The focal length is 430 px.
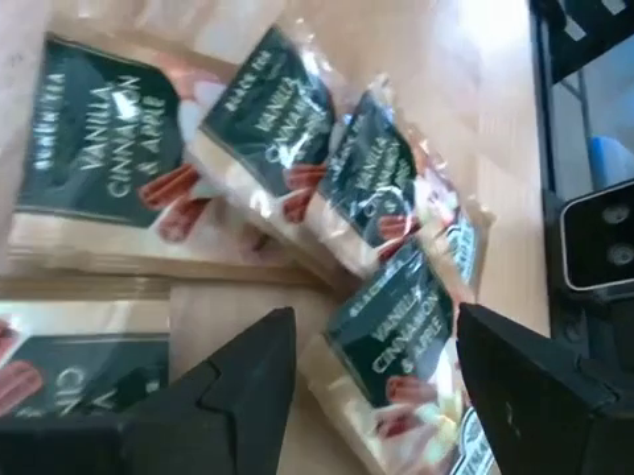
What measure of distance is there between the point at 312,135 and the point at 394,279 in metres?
0.043

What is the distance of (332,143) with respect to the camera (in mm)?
114

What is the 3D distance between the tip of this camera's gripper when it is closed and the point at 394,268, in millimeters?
15

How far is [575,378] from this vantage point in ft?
0.212

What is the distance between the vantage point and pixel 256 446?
0.073 m

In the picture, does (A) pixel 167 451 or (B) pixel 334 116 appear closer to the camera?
(A) pixel 167 451

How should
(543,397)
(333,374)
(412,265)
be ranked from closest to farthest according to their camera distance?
(543,397) < (333,374) < (412,265)

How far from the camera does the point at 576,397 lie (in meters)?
0.060

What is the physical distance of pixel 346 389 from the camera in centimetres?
9.8

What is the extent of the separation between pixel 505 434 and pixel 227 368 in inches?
2.13

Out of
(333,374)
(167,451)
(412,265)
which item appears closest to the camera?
(167,451)

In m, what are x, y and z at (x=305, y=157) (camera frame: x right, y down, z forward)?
(-0.003, -0.020, 0.108)

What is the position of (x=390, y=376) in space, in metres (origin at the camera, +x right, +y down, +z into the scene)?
(0.018, 0.034, 0.103)

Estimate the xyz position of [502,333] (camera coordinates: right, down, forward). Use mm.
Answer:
(37, 19, 84)

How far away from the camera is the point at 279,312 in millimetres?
100

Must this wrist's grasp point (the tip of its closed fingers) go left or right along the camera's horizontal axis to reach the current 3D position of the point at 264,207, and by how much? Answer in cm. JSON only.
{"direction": "left", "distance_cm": 2.6}

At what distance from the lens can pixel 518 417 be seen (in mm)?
75

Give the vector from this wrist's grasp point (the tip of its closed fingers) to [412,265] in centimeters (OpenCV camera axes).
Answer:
(1.3, -1.3, 1.0)

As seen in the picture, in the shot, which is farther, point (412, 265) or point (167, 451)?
point (412, 265)

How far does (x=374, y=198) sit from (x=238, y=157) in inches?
1.55

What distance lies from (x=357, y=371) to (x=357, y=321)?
12mm

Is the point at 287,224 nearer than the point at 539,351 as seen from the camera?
No

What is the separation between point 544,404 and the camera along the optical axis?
67 mm

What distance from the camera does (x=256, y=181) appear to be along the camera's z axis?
100mm

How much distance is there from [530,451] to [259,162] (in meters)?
0.080
